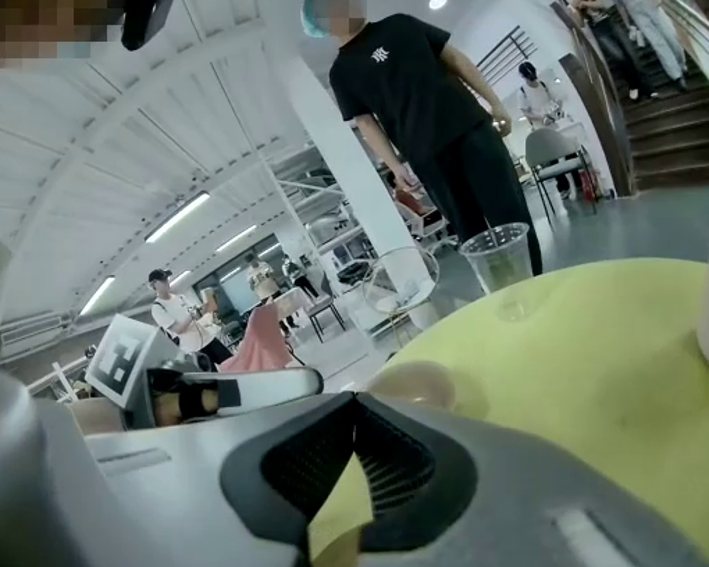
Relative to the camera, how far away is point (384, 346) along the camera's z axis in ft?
5.959

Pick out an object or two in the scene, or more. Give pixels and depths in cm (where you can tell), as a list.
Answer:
- lone bowl [410, 384]: 22.4 cm
- clear plastic cup [502, 255]

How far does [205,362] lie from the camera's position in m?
0.184

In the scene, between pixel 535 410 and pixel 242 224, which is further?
pixel 242 224

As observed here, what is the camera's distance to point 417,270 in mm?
1619

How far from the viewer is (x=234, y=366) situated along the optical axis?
1681 millimetres

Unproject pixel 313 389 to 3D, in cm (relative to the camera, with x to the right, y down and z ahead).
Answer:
(-3.1, 7.9, 14.5)

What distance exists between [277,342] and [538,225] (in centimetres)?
278.8

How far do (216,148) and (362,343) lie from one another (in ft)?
9.664

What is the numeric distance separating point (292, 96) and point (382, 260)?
5.253 feet

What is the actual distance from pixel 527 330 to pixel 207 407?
349 mm

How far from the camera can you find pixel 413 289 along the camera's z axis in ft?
4.266

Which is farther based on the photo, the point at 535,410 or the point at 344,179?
the point at 344,179

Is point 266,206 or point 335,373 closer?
point 335,373

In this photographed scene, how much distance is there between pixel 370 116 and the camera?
0.787 metres

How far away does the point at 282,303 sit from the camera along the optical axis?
2933 mm

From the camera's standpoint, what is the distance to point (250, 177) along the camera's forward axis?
326.2 cm

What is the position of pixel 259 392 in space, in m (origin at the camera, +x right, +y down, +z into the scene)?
(-0.068, 0.077, 0.132)
